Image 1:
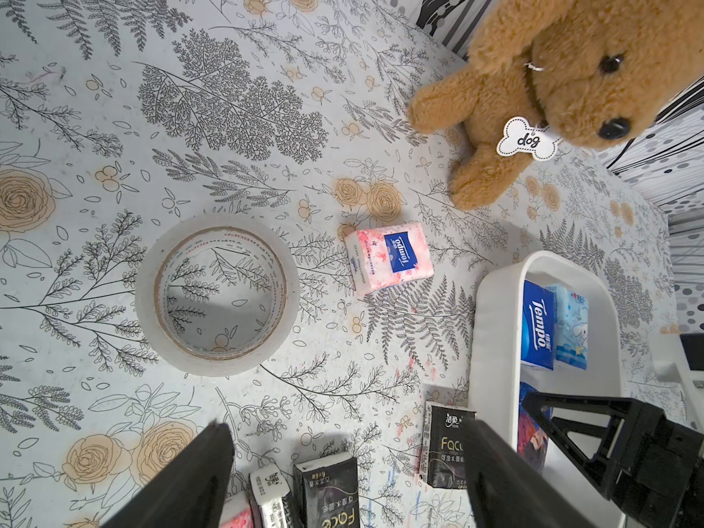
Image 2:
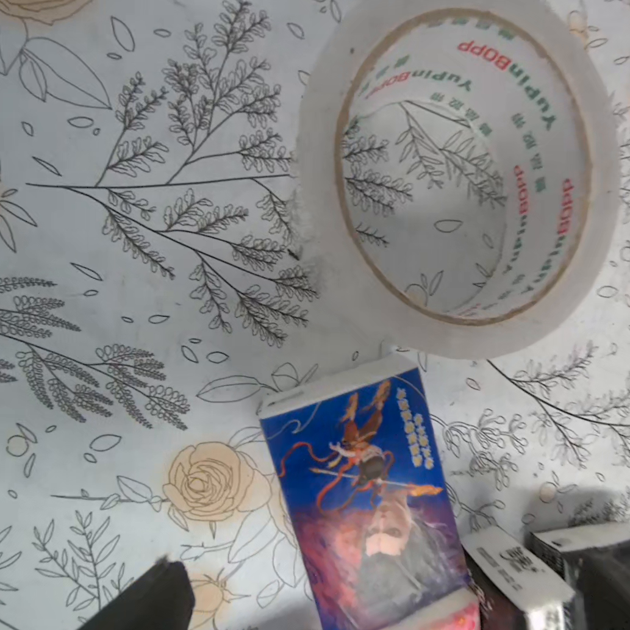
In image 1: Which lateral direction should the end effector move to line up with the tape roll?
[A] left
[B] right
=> [A]
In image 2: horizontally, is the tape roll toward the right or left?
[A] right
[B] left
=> [A]
